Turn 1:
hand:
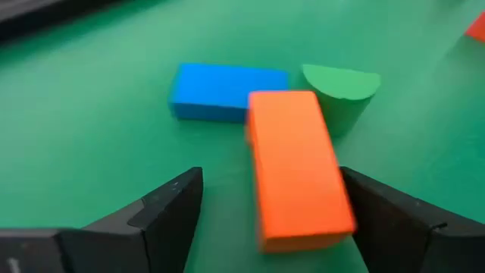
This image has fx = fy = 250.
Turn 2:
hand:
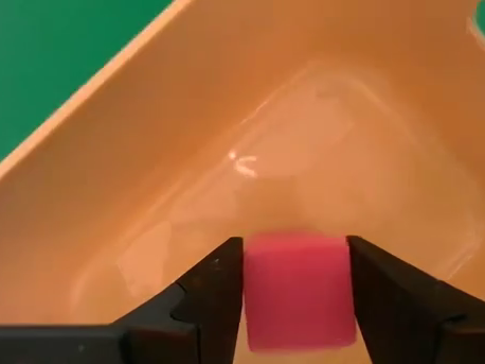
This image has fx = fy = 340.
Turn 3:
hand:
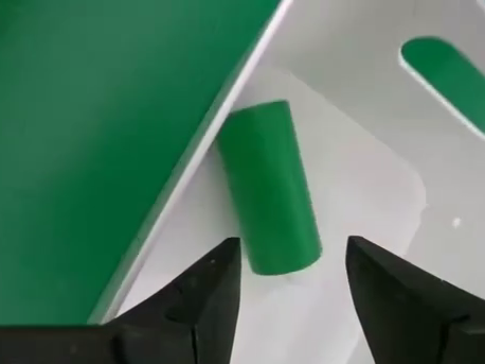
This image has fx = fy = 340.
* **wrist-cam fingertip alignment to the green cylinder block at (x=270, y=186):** 0.006 m left and 0.013 m up.
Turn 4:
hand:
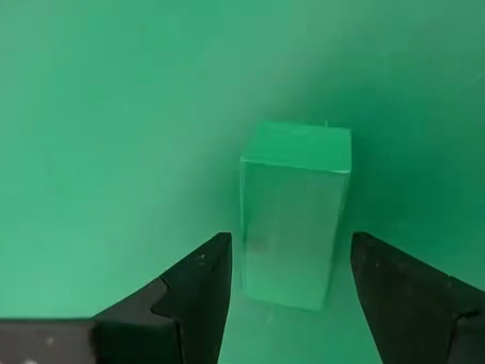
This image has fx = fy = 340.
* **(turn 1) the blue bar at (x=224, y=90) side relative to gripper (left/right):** Left.
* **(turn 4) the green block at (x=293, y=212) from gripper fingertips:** 0.016 m.
